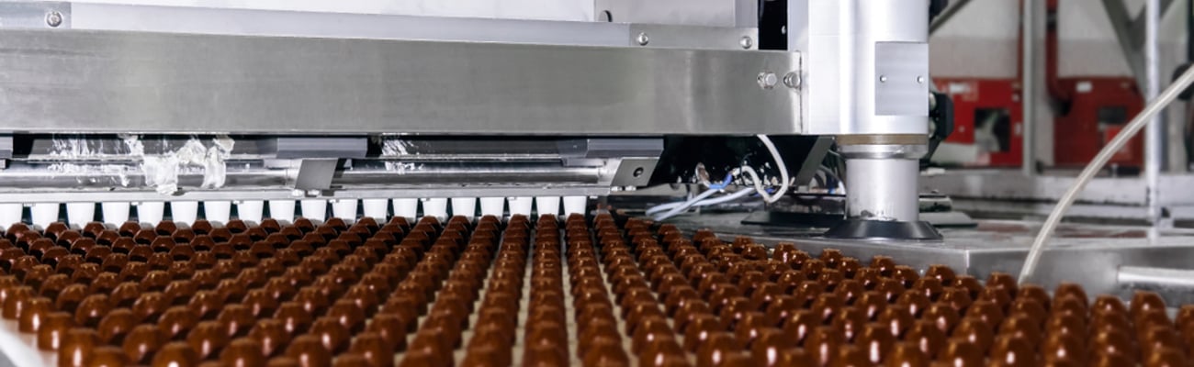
Q: Guess how far the metal bracket near (608, 149) is from the lens. Use meters.
A: 2.31 meters
Q: Camera distance of the circular metal base near (884, 230), in meters?
A: 2.14 meters
Q: What's the depth to point (55, 105), in meters?
A: 1.98 meters
Q: Can you tell how far point (175, 148) is from the camera, in meters?
A: 2.27 meters
